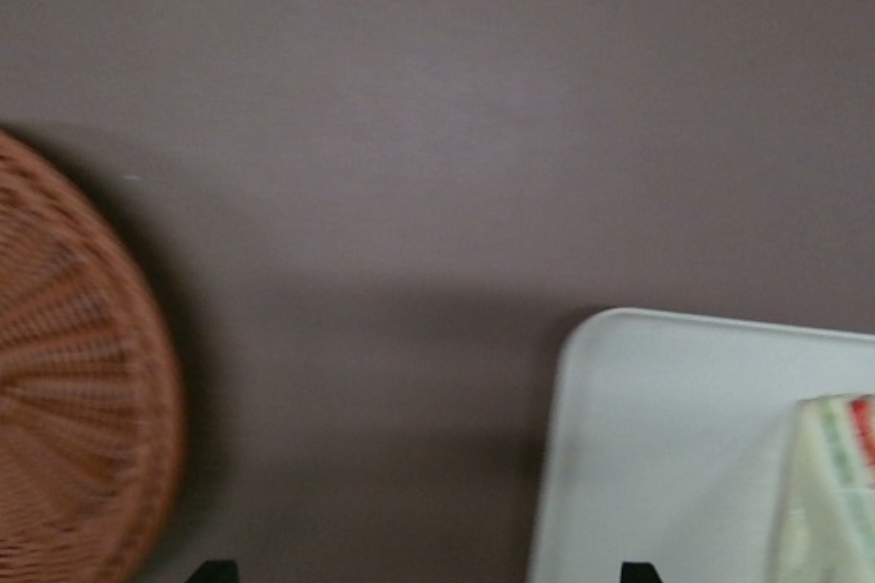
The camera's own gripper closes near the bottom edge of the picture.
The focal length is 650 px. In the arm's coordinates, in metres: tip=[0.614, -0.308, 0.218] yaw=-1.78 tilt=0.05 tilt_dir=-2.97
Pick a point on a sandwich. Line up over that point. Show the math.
Sandwich: pixel (867, 527)
Spot straight below the gripper: (453, 376)
Error right in the picture ~ 0.219 m
Error up in the picture ~ -0.071 m
Picture right, in the arm's axes = (cos(yaw), sin(yaw)) = (cos(-1.78), sin(-1.78)) = (-0.208, -0.978)
Picture up, in the arm's axes = (-sin(yaw), cos(yaw)) = (0.978, -0.208)
Move = error right * picture right + error up * picture up = 0.219 * (-0.208, -0.978) + (-0.071) * (0.978, -0.208) = (-0.115, -0.199) m
New position = tip + move = (0.614, -0.308) + (-0.115, -0.199) = (0.499, -0.507) m
Length of the move = sqrt((-0.115)**2 + (-0.199)**2) = 0.230 m
Lined up already (within 0.02 m)? 0.230 >= 0.02, so no
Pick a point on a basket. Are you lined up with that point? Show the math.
Basket: pixel (45, 388)
Spot straight below the gripper: (453, 376)
Error right in the picture ~ -0.223 m
Error up in the picture ~ 0.000 m
Picture right, in the arm's axes = (cos(yaw), sin(yaw)) = (cos(-1.78), sin(-1.78)) = (-0.208, -0.978)
Picture up, in the arm's axes = (-sin(yaw), cos(yaw)) = (0.978, -0.208)
Move = error right * picture right + error up * picture up = -0.223 * (-0.208, -0.978) + 0.000 * (0.978, -0.208) = (0.046, 0.218) m
New position = tip + move = (0.614, -0.308) + (0.046, 0.218) = (0.660, -0.090) m
Length of the move = sqrt(0.046**2 + 0.218**2) = 0.223 m
Lined up (within 0.02 m)? 0.223 >= 0.02, so no
